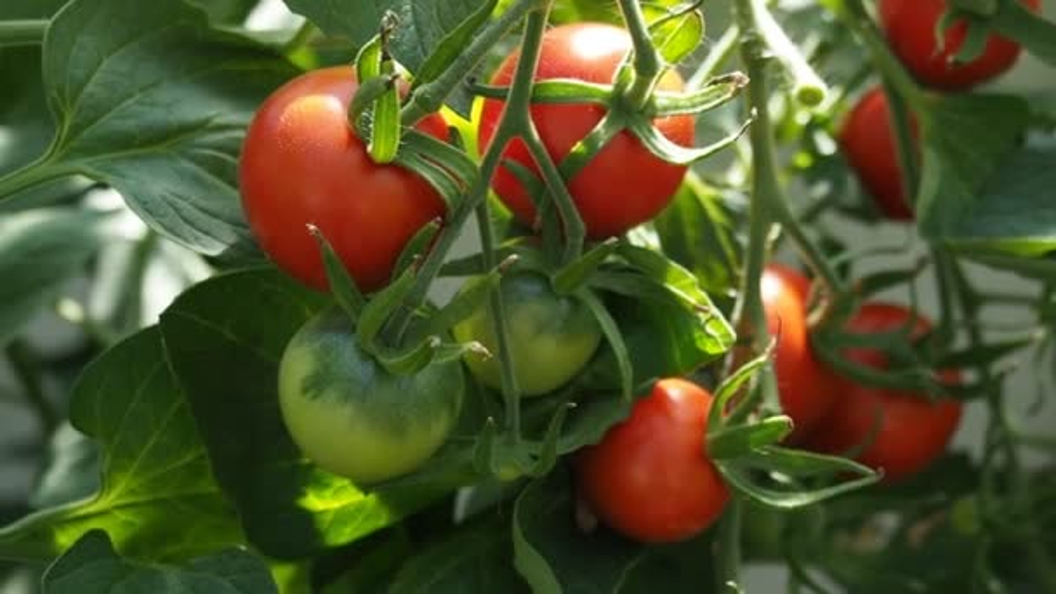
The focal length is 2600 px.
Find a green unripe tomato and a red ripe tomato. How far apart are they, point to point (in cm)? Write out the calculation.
Green unripe tomato: pixel (362, 403), depth ≈ 73.4 cm
Red ripe tomato: pixel (329, 184), depth ≈ 74.3 cm
Offset across the image ≈ 6.3 cm
Depth offset = 74.3 − 73.4 = 0.9 cm
Total distance = √(offset across the image² + depth offset²) = √(6.3² + 0.9²) = 6.4 cm
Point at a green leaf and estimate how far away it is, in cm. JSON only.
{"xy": [252, 422], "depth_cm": 83.3}
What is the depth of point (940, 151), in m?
0.96
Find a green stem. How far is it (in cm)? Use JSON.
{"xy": [501, 327], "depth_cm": 74.8}
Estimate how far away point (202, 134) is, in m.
0.86
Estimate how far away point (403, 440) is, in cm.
74.0
